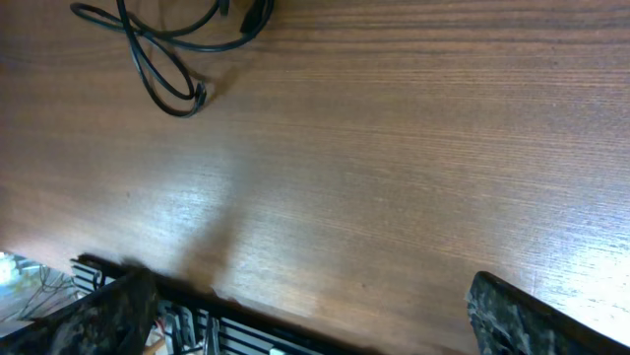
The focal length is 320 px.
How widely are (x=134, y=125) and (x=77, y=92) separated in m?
0.124

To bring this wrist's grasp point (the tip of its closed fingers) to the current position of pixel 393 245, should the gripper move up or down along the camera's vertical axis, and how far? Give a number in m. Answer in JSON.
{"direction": "down", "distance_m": 0.032}

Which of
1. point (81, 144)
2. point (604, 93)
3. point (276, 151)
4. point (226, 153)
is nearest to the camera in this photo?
point (604, 93)

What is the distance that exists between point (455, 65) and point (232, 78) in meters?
0.220

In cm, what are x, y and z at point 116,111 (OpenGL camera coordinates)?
(-27.1, 8.9, -44.0)

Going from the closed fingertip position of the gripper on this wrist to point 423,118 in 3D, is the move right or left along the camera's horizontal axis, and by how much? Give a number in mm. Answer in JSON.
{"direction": "right", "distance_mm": 95}

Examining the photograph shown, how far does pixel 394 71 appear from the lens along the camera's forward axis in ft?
0.892

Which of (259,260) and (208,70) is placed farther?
(259,260)

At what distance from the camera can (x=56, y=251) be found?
24.48 inches

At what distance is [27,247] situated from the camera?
674 millimetres

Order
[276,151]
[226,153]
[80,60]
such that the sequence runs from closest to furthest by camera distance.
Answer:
[276,151], [226,153], [80,60]

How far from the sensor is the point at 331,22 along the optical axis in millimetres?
284

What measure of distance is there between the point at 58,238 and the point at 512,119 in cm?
75.3

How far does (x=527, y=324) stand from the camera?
0.071 metres

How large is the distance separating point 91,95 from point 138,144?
10.9 centimetres

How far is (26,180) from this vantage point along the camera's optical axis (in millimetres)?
602

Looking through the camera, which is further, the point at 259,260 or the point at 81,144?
the point at 81,144

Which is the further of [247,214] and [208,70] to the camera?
[247,214]

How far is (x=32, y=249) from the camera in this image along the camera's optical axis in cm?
66.6

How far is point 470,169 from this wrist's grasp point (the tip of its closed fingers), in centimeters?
22.0

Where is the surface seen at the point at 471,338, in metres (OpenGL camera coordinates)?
(0.152, -0.155, -0.303)

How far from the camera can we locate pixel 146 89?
40.5 cm

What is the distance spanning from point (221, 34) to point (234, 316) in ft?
1.147

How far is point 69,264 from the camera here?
2.015ft

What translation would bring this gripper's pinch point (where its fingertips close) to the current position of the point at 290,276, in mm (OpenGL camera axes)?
(-25, -84, -284)

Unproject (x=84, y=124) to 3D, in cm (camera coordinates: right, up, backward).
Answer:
(-34.5, 7.8, -48.0)

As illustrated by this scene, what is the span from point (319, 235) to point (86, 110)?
0.398 meters
